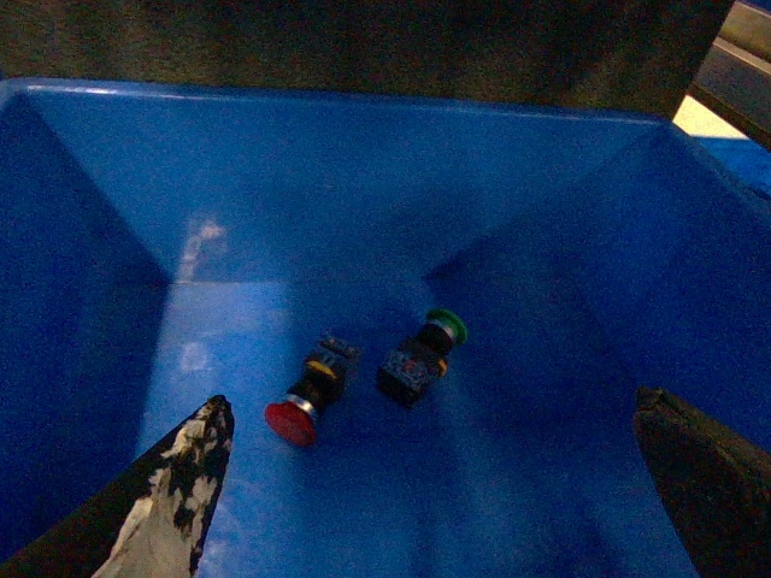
the blue bin @ (x=302, y=205) separation from fingertips - 300 millimetres
the red button @ (x=307, y=395) forward offset from the jaw tips along the gripper's pointing direction - 167 millimetres
the red button @ (x=307, y=395) sideways correction - left: 66 millimetres
